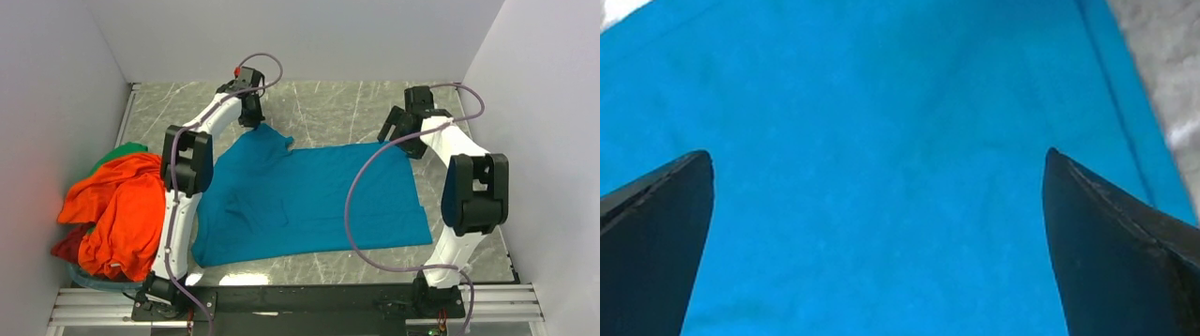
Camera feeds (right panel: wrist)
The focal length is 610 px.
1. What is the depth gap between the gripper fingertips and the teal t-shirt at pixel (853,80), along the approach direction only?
5.5 cm
